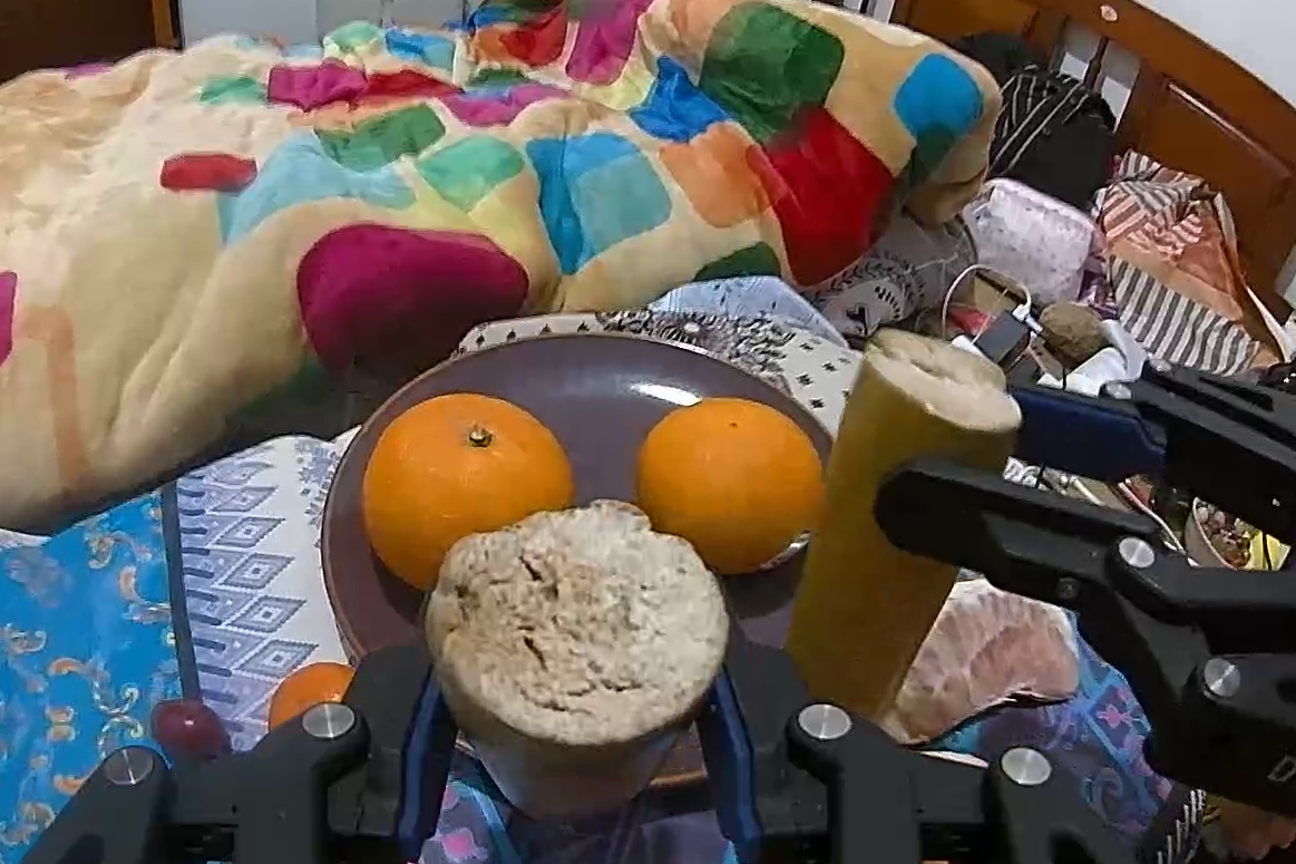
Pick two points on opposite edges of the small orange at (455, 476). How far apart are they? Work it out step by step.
Real size ≈ 6.2 cm
Edge pixels: (365, 529), (543, 426)
Apparent size = √((543 − 365)² + (529 − 426)²) = 206 px
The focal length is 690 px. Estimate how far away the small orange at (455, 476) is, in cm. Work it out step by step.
Depth = focal length × real size / apparent size = 690 × 6.2 / 206 = 20.8 cm
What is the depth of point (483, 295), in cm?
43.1
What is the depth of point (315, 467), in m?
0.255
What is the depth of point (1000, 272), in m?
0.807
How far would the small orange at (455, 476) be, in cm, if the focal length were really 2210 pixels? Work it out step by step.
Depth = focal length × real size / apparent size = 2210 × 6.2 / 206 = 66.5 cm
